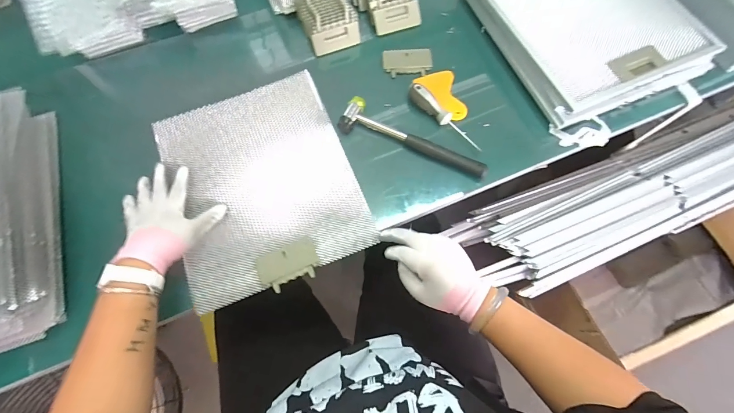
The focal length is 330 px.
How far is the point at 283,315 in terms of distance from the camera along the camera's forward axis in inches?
28.05

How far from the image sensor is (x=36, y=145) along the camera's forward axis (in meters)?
0.495

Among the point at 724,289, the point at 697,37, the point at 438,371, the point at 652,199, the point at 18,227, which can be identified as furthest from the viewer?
the point at 724,289

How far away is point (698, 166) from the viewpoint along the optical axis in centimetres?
65.2

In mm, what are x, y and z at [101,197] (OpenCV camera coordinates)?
(-503, -17, 618)

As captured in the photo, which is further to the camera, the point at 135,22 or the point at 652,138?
the point at 652,138

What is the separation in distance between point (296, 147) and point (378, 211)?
17.2cm

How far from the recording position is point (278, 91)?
56.3 cm

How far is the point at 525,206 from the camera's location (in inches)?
25.37

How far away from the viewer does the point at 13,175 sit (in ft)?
1.470

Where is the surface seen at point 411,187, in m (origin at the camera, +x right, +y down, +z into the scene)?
(0.069, -0.030, 0.509)

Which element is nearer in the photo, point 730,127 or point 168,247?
point 168,247

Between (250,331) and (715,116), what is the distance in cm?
109.5

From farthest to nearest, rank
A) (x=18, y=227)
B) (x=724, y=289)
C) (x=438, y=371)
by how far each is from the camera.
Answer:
(x=724, y=289) → (x=18, y=227) → (x=438, y=371)

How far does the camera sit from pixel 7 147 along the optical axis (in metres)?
0.457

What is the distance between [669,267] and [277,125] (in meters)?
1.005

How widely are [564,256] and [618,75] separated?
0.318 metres

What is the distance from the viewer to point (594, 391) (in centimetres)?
34.4

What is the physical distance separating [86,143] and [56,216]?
326 millimetres

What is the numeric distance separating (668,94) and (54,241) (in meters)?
1.016

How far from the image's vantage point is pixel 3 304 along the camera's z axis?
1.228 ft

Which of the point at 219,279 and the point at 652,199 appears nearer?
the point at 219,279

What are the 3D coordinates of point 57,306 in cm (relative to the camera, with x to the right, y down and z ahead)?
(-41.1, 13.3, 43.4)
